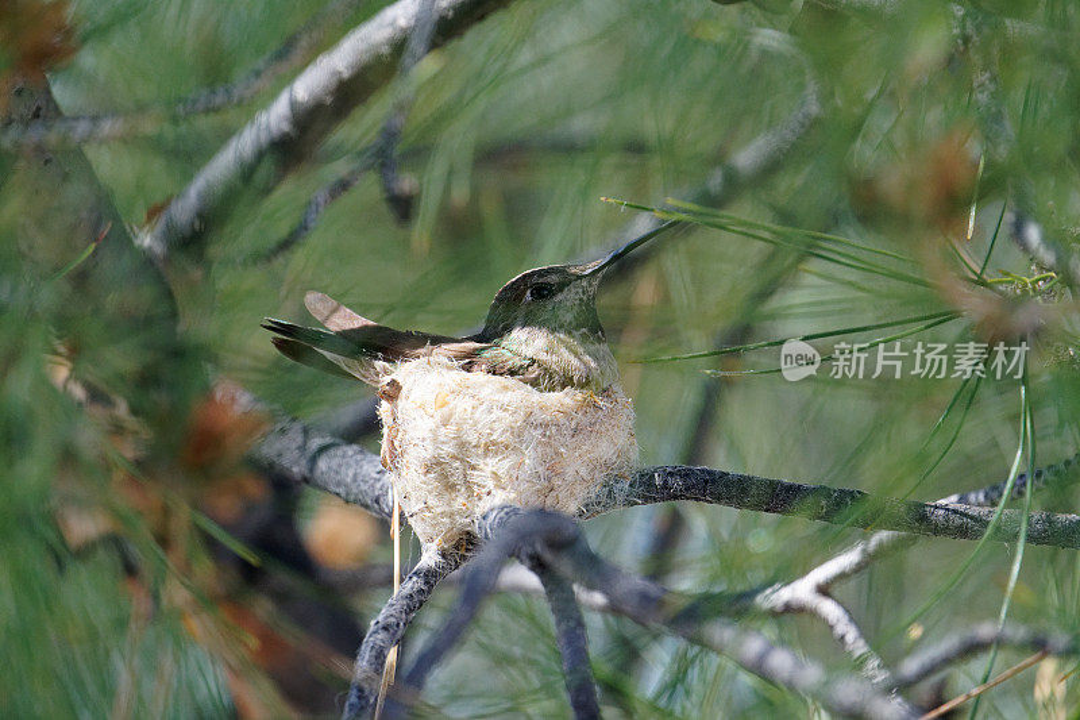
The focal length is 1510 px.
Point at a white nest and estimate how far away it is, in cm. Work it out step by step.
Pixel: (496, 446)
Edge pixels: (382, 446), (636, 443)
Size in the image = sqrt((636 - 382)^2 + (446 - 443)^2) = 254 px
True size ≈ 4.4 cm
Depth = focal length * true size / size in the image = 1510 * 4.4 / 254 = 26.2 cm
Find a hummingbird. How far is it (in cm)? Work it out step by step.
Pixel: (489, 397)
Edge pixels: (274, 345), (631, 405)
Size in the image = sqrt((631 - 274)^2 + (405 - 345)^2) = 362 px
True size ≈ 6.5 cm
Depth = focal length * true size / size in the image = 1510 * 6.5 / 362 = 27.1 cm
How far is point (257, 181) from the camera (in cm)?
29.3
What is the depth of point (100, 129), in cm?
27.2
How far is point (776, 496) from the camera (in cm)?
22.7
